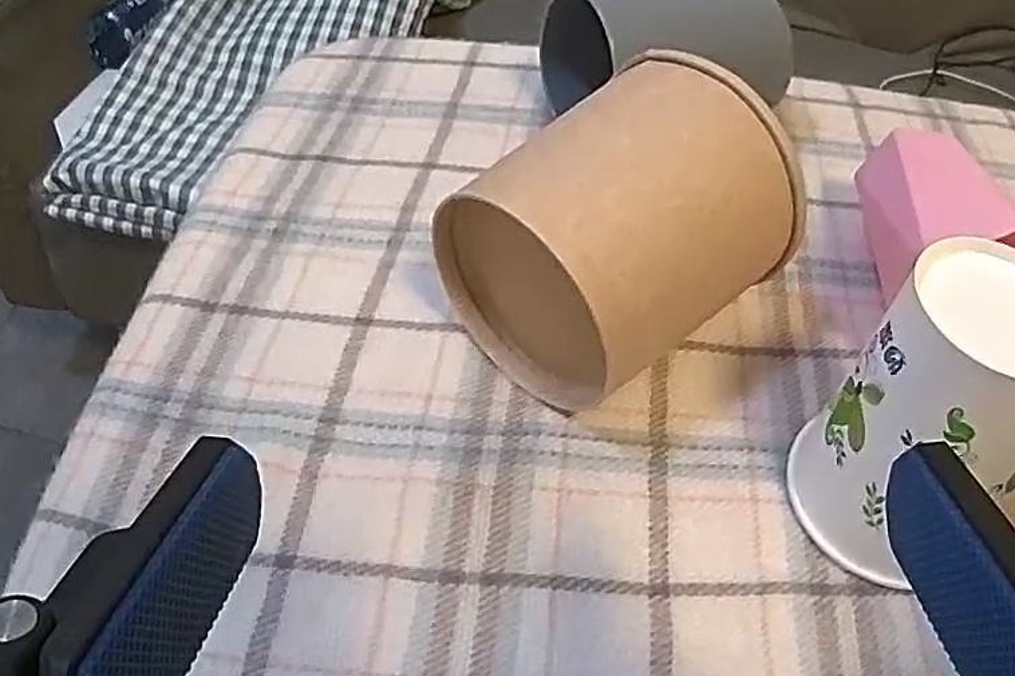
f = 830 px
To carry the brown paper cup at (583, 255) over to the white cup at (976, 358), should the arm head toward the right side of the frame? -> Yes.
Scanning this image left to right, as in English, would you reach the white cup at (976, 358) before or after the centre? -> After.
